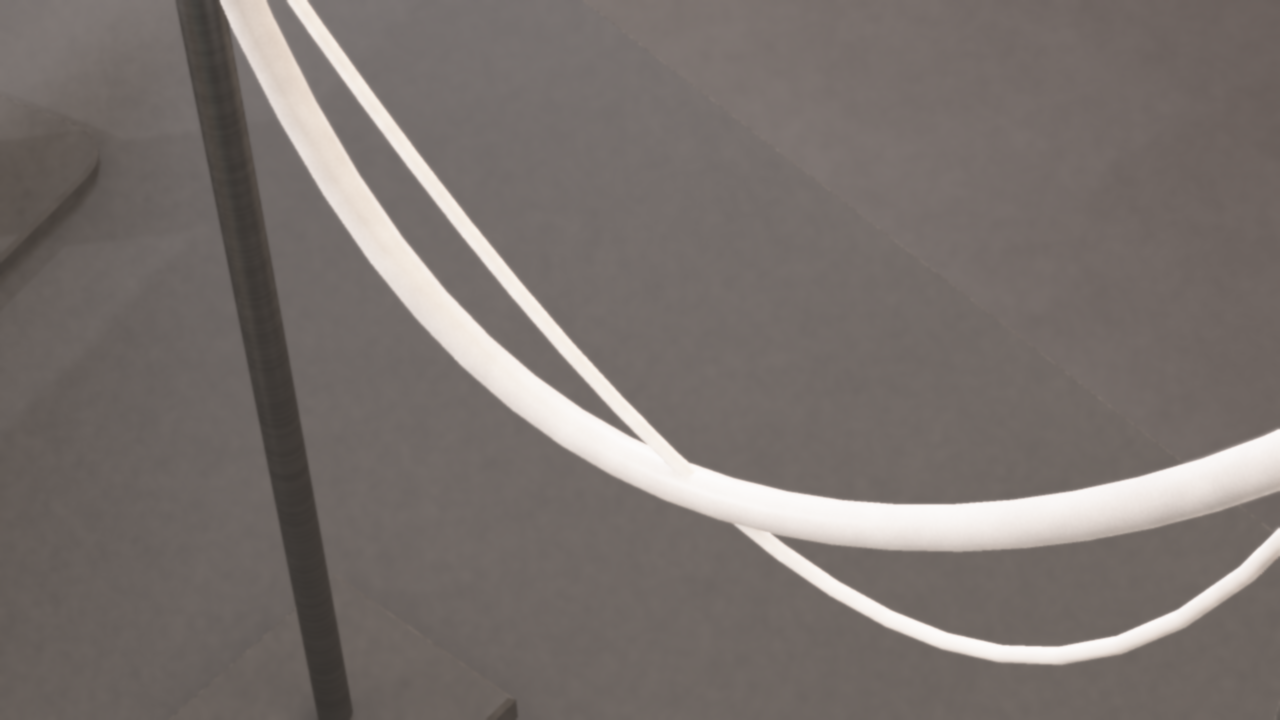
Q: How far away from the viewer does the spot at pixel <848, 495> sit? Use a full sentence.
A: Relative to the camera, the spot at pixel <848, 495> sits at a depth of 1.032 meters.
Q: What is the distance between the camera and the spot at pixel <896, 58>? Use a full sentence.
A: Relative to the camera, the spot at pixel <896, 58> sits at a depth of 2.206 meters.
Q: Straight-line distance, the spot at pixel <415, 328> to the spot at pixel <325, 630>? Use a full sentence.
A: From the spot at pixel <415, 328> to the spot at pixel <325, 630> it is 0.225 meters.
